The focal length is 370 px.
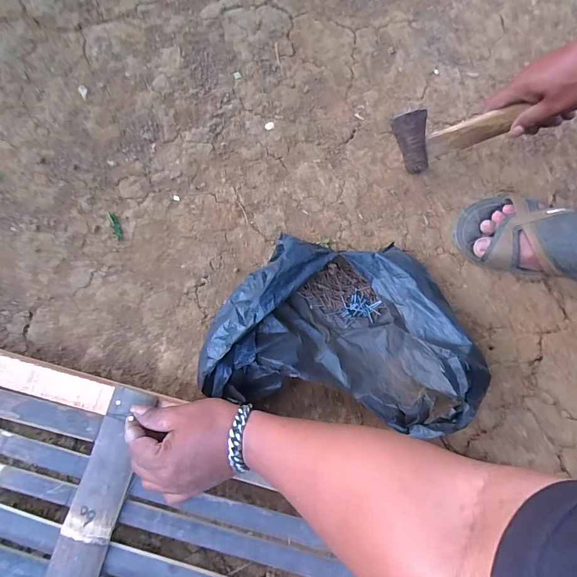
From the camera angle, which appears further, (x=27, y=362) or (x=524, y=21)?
(x=524, y=21)

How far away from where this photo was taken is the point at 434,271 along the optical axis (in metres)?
0.520

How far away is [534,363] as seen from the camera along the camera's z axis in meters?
0.498

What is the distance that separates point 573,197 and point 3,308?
0.822 meters

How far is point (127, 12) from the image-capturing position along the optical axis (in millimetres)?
625

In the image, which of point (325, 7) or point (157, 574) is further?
point (325, 7)

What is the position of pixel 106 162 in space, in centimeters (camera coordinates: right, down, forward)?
(-27.3, -18.8, 56.2)

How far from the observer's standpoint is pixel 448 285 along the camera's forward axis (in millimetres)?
518

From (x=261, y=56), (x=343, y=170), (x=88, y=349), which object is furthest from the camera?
(x=261, y=56)

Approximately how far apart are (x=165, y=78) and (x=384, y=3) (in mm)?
404

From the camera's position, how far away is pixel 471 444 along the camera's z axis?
0.475m

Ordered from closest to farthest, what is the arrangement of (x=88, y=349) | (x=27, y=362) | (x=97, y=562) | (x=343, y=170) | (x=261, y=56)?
(x=97, y=562), (x=27, y=362), (x=88, y=349), (x=343, y=170), (x=261, y=56)

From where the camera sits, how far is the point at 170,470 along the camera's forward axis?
13.07 inches

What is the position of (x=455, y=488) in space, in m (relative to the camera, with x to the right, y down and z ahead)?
(0.097, 0.116, 0.218)

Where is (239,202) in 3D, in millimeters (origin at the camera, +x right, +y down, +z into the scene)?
(-70, -124, 541)

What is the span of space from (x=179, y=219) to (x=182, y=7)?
0.391 metres

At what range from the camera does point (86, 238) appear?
52.5cm

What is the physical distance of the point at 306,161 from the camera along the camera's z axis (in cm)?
55.8

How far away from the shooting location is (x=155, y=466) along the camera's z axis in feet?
1.089

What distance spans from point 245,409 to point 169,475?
85mm

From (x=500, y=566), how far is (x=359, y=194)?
0.459 m

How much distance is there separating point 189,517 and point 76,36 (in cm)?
72.7

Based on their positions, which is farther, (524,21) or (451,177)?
(524,21)
